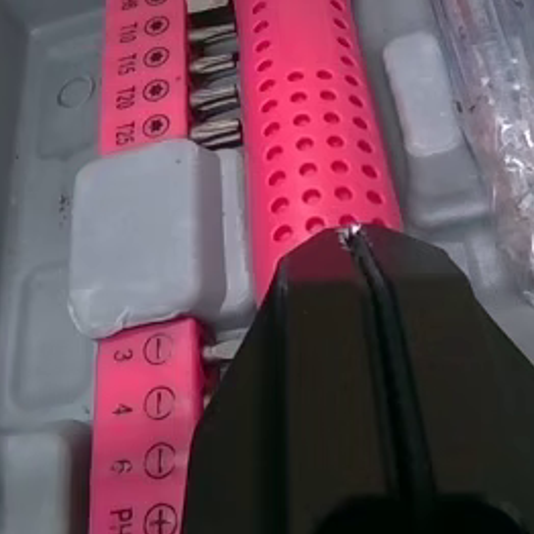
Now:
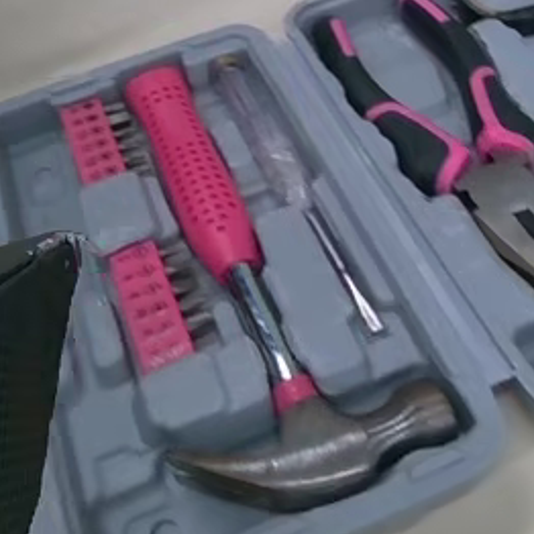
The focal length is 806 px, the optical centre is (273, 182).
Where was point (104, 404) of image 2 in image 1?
out of view
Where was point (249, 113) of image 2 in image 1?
[474, 28]
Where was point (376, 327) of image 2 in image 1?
out of view
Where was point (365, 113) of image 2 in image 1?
out of view
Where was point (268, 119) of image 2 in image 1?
[514, 53]
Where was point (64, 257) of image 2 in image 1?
on the gripper
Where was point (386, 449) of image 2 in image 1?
out of view
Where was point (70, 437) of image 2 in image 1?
out of view
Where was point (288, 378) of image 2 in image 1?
out of view
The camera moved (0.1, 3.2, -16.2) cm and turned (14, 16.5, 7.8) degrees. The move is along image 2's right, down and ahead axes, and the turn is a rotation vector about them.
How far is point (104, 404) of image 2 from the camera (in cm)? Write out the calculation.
Match in image 1: out of view, so can't triangulate
Estimated depth ≈ 23.2 cm
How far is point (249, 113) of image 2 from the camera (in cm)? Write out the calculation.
Match in image 1: (474, 28)
Lens distortion: small
Without the rotation = (474, 28) rotated by (-14, -16.5, -7.8) degrees = (228, 220)
Disparity in y = 220 − 113 = 107 px
Pixels from centre = 220 − 182 = 38 px
Depth = (focal length × move down − pixels from centre × move ahead) / disparity = (806 × 3.2 − 38 × (-16.2)) / 107 = (2579.2 − (-615.6)) / 107 = 3194.8 / 107 = 29.9 cm
